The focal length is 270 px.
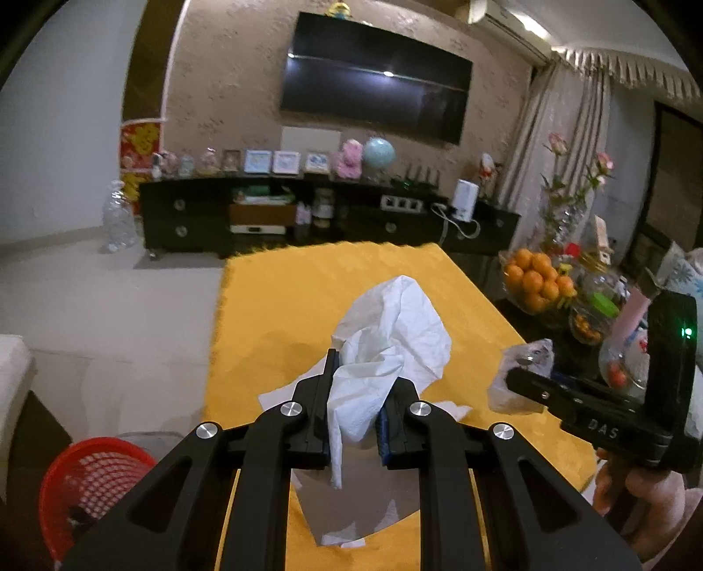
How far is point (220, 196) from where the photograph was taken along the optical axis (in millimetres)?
1168

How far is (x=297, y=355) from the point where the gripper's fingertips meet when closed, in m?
0.232

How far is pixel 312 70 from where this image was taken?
1.146m

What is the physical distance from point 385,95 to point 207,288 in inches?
58.47

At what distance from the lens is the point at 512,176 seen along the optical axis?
1.771m

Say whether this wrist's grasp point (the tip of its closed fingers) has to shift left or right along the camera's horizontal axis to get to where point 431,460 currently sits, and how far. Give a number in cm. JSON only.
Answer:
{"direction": "right", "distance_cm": 2.0}

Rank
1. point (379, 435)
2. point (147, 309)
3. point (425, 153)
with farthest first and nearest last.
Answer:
point (425, 153) → point (147, 309) → point (379, 435)

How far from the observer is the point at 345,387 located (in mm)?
88

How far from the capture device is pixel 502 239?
1.682m

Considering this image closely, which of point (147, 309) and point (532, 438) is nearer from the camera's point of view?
point (532, 438)

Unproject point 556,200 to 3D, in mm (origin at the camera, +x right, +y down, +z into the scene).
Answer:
(512, -231, 507)

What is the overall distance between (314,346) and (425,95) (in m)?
1.777

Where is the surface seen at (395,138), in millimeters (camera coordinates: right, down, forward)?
(294, -1045, 1621)

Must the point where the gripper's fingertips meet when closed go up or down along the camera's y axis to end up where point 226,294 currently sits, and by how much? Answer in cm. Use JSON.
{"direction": "up", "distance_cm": 3.0}

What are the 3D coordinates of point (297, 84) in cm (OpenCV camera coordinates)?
(-30.8, -116.6, 117.8)

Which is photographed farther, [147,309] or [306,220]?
[306,220]

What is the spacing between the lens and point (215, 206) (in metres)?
1.185

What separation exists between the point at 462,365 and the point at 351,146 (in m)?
1.212

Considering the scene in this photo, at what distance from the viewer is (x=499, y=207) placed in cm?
168.2

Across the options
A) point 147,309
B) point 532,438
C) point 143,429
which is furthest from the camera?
point 147,309

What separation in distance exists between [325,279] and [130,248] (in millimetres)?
1556

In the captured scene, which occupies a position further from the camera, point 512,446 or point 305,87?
point 305,87

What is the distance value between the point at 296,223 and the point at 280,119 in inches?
26.99

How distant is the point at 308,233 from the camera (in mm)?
1599

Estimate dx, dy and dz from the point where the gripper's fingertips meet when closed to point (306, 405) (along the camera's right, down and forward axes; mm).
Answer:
(-15, 3, -47)

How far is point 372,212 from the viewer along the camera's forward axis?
1.370 metres

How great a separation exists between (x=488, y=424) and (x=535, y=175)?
81.52 inches
